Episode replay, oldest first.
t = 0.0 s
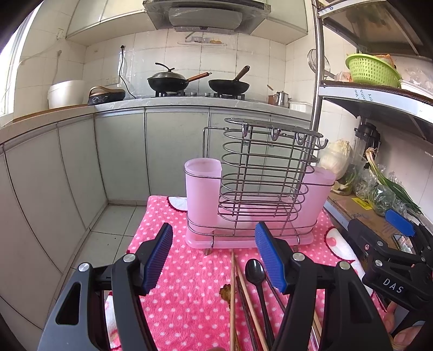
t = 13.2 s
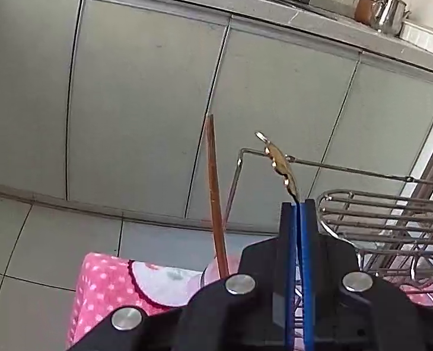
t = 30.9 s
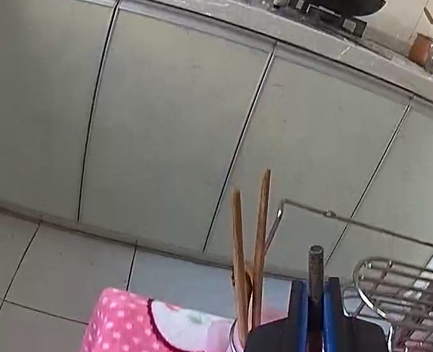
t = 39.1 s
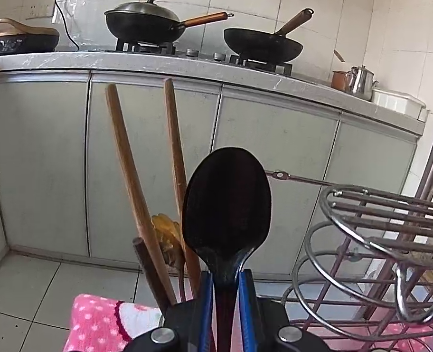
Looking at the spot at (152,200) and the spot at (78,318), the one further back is the spot at (152,200).
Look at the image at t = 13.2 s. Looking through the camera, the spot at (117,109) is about 98.8 centimeters away.
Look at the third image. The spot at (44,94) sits 97.4 centimeters from the camera.
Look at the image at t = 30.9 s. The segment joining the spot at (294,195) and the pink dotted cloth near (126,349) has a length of 80.8 centimeters.
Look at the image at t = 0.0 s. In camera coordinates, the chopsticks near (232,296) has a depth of 21.3 centimeters.
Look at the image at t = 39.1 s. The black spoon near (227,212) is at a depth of 12.2 centimeters.
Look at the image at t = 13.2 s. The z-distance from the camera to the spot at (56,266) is 98.2 centimeters.
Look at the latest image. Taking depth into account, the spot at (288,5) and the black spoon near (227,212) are 146.7 centimeters apart.
